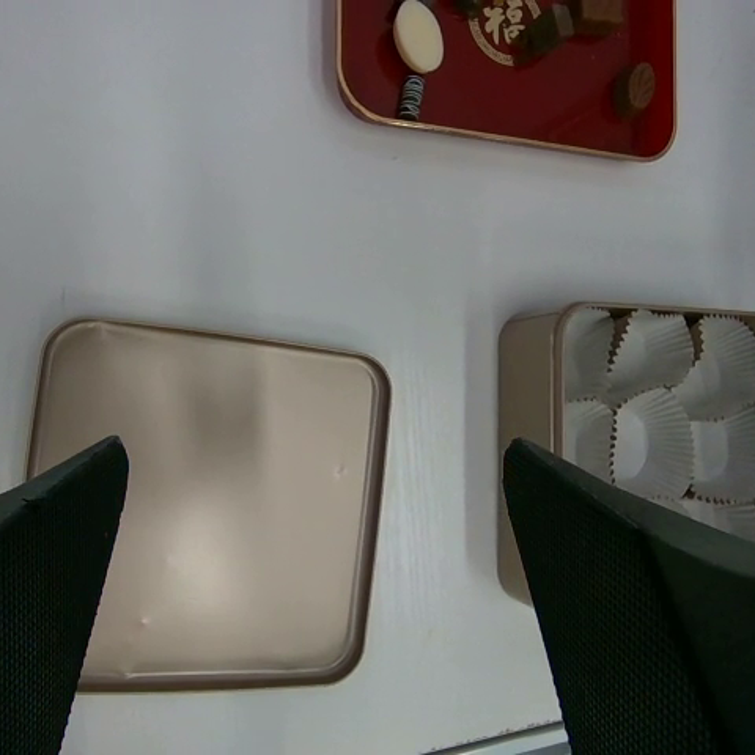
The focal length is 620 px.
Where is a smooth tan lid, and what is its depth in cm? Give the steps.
Location: (238, 578)
Endpoints: (182, 686), (219, 338)
Apparent size = sqrt((219 - 182)^2 + (686 - 338)^2) = 350 px
True size: about 18.6 cm
Distance from the camera = focal length * true size / apparent size = 620 * 18.6 / 350 = 32.9 cm
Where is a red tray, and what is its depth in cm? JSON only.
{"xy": [552, 103], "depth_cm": 40.0}
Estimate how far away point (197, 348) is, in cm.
33.0
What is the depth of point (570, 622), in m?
0.113
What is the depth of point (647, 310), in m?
0.384
